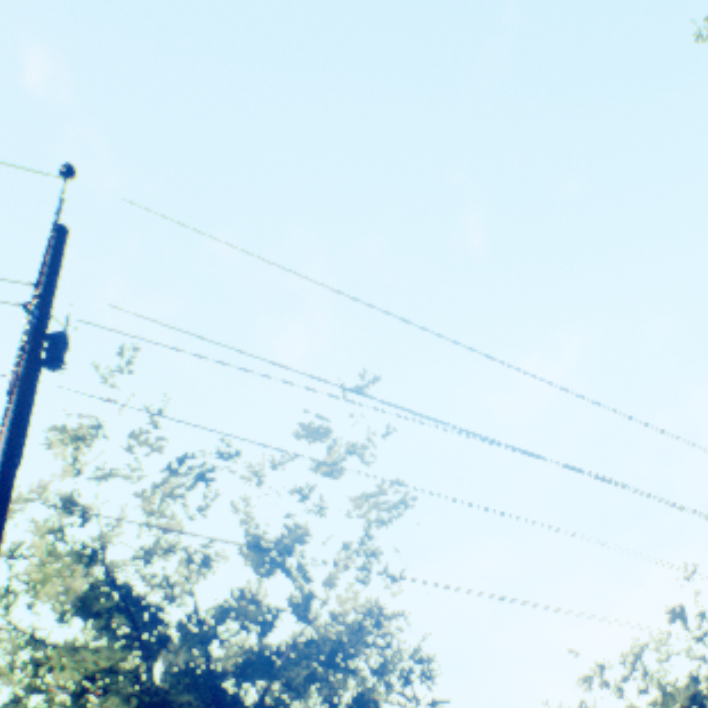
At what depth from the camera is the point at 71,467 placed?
70.5 ft

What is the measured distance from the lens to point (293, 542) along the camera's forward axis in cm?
2156

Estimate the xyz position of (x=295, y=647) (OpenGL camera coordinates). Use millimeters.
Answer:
(-1527, -8624, -21372)

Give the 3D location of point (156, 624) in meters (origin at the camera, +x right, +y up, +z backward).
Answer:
(-5.46, -7.97, -22.20)

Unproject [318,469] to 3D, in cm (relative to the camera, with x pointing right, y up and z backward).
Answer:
(-87, -360, -2246)

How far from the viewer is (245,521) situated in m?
24.1

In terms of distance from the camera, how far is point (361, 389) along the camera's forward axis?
23.0 meters

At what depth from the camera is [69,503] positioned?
2165cm

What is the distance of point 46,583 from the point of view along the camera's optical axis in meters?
22.7

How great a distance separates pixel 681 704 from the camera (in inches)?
1497

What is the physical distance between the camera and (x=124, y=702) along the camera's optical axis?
1954 centimetres

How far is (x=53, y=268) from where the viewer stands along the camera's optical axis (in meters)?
8.84
